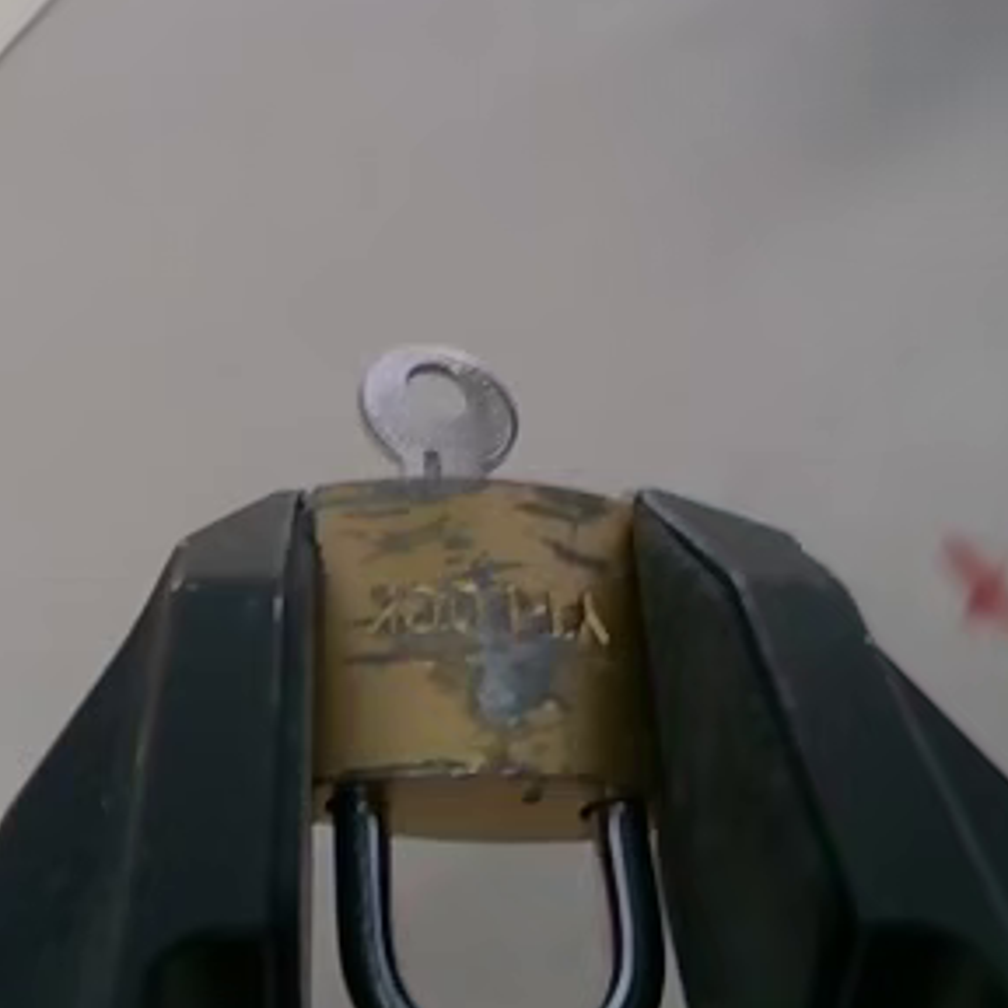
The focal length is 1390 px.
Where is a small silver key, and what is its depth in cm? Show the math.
Position in the image: (435, 446)
Edges: (362, 413), (516, 413)
Size in the image = 516 - 362 = 154 px
Actual size ≈ 1.3 cm
Distance = focal length * actual size / size in the image = 1390 * 1.3 / 154 = 11.7 cm
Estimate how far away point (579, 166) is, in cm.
26.1
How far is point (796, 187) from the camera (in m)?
0.25
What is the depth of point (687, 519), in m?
0.09
